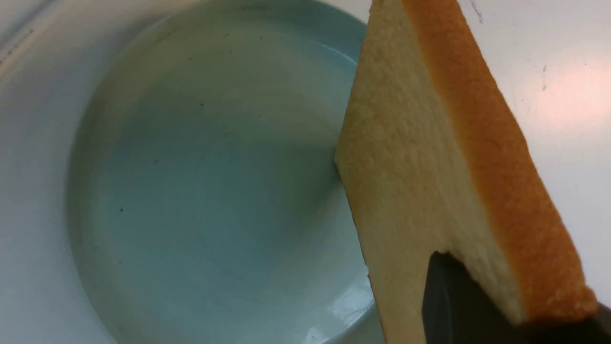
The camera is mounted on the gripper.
Operator: If I'm looking through this camera, how far away is the point at (343, 162)? (in cm)
Robot: About 21.2 cm
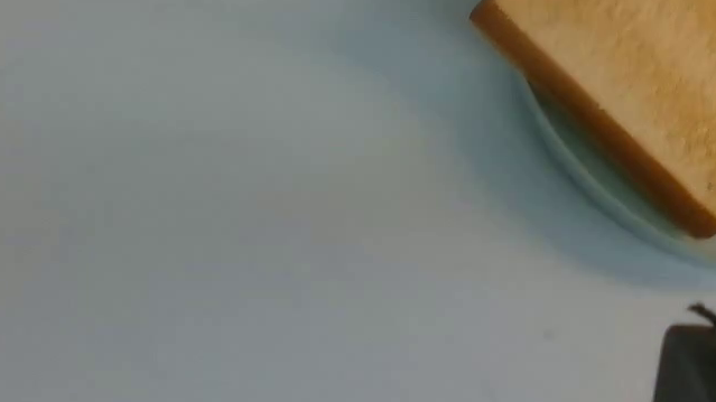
Operator: If I'm looking through this camera, how far away is the point at (95, 362)? (in cm)
Robot: About 31.2 cm
